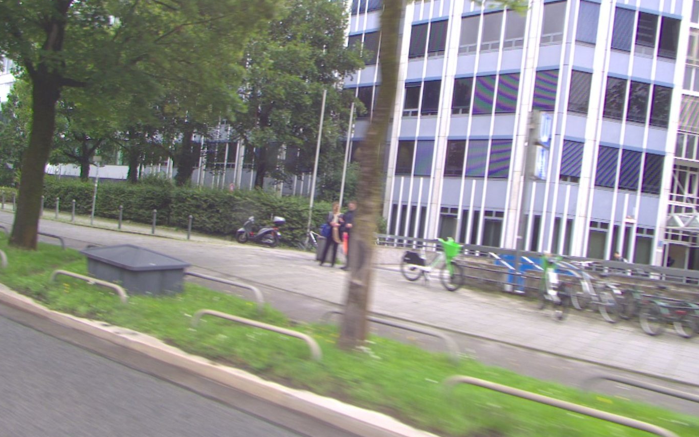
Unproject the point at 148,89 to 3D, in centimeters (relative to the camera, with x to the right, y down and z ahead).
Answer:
(-400, -247, 1011)

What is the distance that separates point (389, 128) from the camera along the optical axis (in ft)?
18.2

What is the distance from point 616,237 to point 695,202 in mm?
5430

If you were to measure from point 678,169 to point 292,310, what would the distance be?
81.8ft

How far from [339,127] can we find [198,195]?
8.22 metres

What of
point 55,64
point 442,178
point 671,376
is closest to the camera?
point 671,376

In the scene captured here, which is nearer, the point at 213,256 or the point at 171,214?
the point at 213,256

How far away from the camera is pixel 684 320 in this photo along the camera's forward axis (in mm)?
8695

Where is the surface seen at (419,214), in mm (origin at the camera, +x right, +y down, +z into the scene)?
(3746, -207, 26937)

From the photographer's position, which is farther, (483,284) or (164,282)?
(483,284)

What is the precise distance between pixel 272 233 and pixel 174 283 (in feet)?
44.0

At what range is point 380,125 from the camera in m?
5.60

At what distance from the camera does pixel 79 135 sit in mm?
34982

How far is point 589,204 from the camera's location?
2317 centimetres

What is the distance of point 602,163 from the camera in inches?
914

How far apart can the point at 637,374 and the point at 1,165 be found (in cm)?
5206

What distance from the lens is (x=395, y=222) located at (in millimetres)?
28004

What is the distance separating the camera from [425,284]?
39.3 feet

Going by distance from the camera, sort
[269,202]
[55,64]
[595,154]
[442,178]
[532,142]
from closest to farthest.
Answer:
1. [55,64]
2. [532,142]
3. [269,202]
4. [595,154]
5. [442,178]

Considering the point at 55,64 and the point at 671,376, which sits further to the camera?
the point at 55,64

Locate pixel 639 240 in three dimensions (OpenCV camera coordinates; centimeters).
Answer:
(1395, 103, 2392)

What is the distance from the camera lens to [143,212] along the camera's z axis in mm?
26952

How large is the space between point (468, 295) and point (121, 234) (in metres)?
12.4
